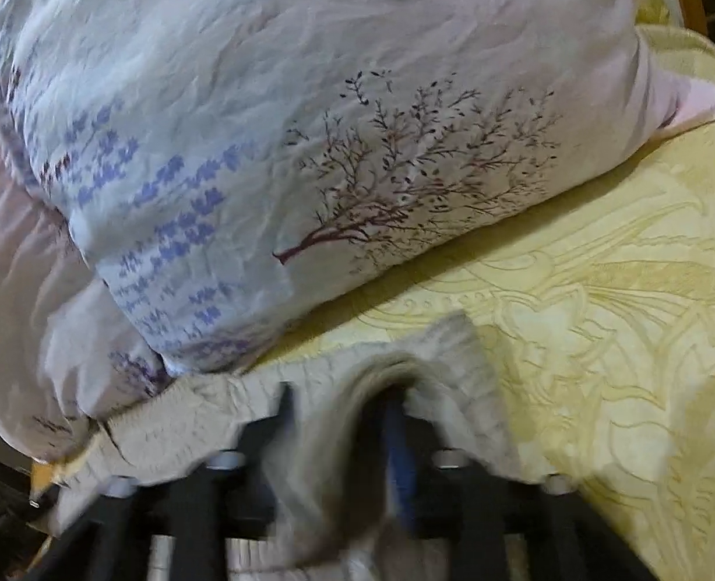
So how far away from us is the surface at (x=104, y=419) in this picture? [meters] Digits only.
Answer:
0.276
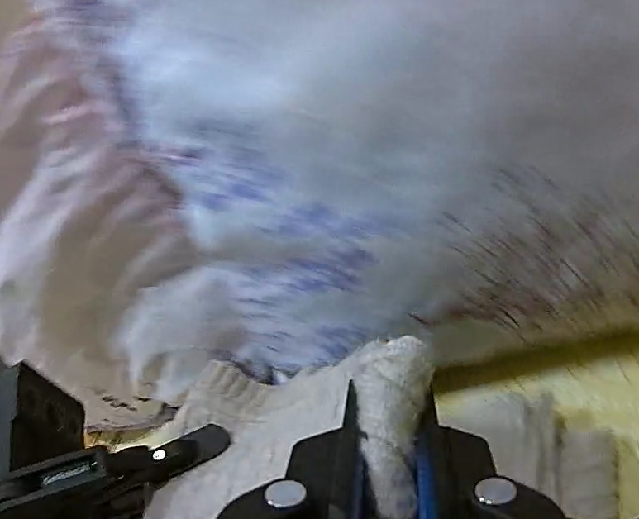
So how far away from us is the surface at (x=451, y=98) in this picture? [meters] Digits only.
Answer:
0.154
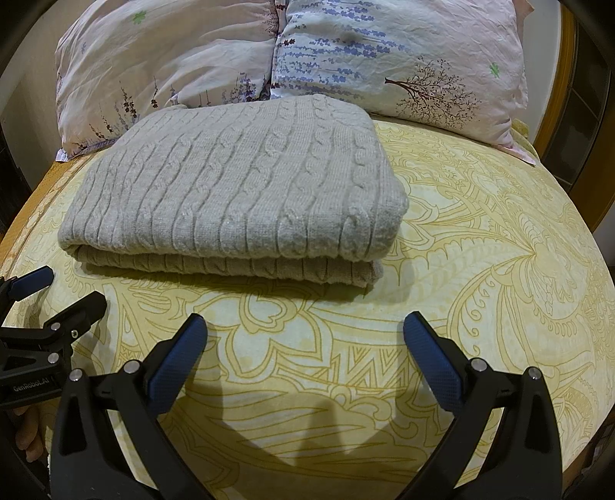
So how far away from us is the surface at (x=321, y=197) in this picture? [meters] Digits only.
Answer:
0.095
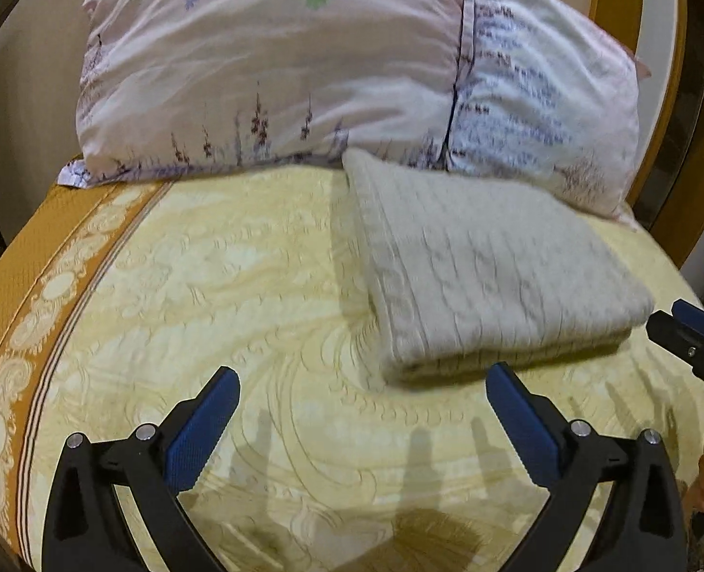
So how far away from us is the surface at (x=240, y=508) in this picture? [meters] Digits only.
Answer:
0.095
